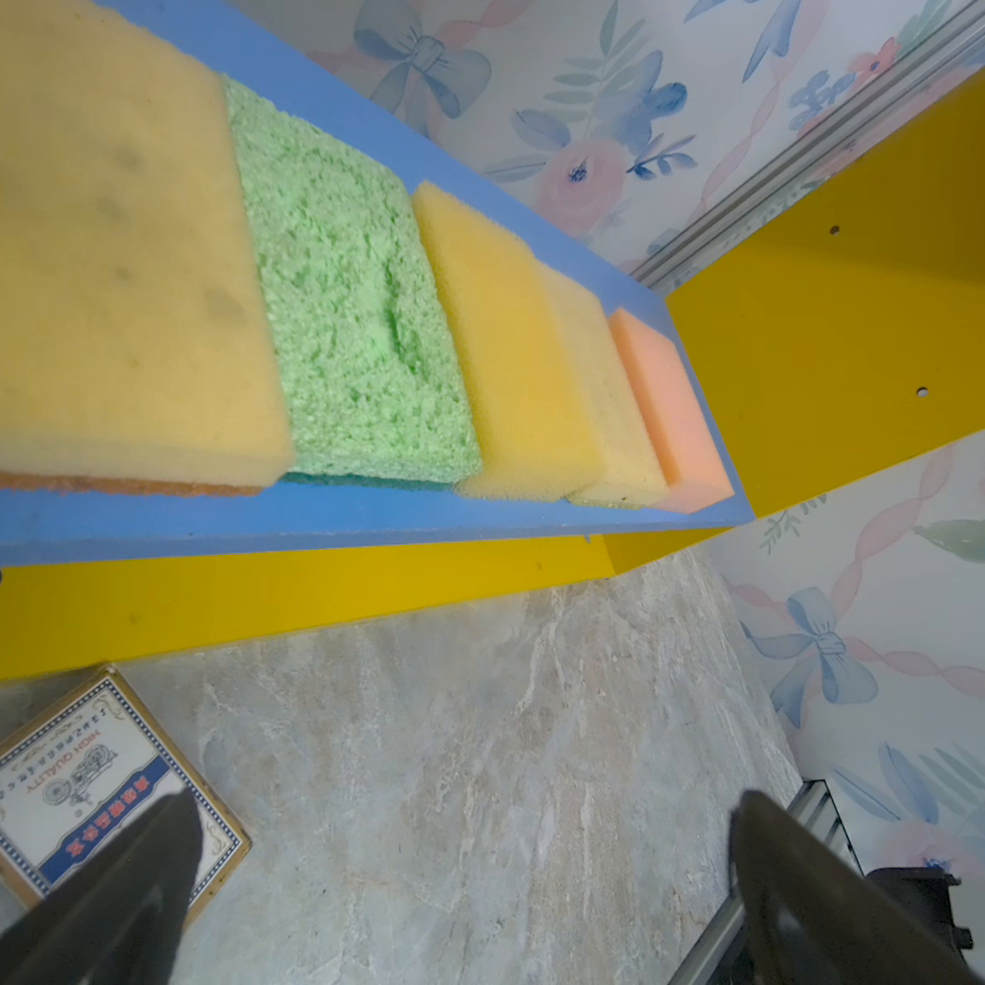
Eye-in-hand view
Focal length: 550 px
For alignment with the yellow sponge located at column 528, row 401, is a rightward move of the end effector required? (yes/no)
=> yes
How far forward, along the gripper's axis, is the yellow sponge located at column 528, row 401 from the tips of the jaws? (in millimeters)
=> Approximately 133 mm.
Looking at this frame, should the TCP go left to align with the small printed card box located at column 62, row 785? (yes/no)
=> yes
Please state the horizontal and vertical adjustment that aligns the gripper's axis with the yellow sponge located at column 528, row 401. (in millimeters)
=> 26 mm to the right, then 29 mm up.
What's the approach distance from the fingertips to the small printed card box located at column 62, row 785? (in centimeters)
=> About 6.8 cm.
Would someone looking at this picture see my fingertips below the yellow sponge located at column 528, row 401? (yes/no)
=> Yes.
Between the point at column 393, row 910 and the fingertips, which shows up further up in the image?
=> The fingertips.
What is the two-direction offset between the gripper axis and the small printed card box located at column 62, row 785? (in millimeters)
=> 135 mm to the left, then 76 mm down.
